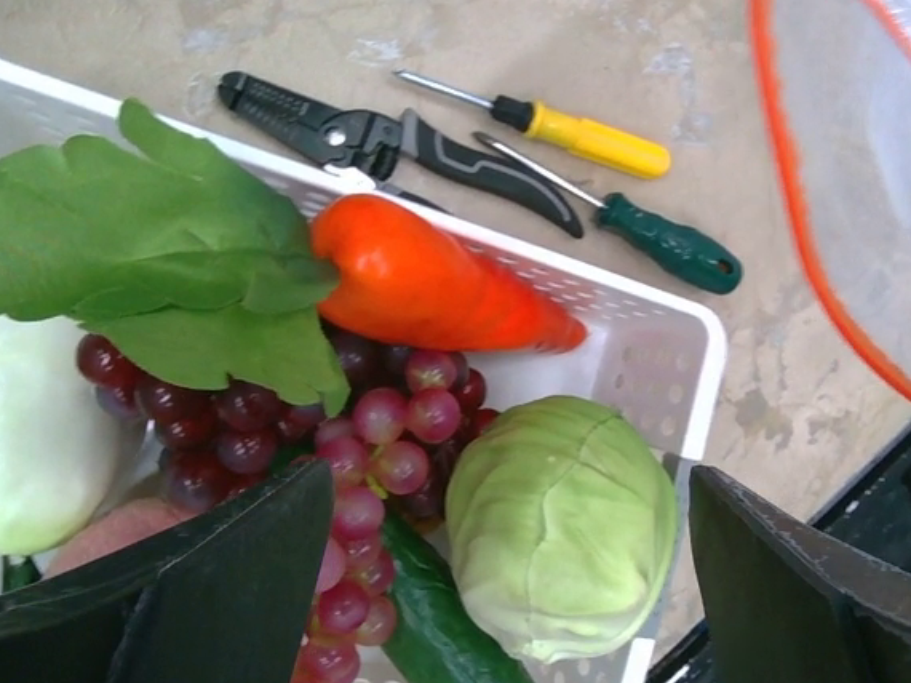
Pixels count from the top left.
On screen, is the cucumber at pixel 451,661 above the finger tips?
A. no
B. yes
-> A
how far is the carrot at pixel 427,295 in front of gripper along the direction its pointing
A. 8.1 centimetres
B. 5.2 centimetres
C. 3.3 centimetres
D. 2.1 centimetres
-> A
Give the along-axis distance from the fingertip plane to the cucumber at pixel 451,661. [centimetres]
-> 1.0 centimetres.
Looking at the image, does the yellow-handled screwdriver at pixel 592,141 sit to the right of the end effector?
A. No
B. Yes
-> B
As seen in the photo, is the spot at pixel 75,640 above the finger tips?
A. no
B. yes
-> A
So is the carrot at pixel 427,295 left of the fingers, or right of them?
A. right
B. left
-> B
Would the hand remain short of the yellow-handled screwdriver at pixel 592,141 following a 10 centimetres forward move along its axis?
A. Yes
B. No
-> A
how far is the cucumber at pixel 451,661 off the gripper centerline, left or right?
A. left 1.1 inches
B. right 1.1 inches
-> A
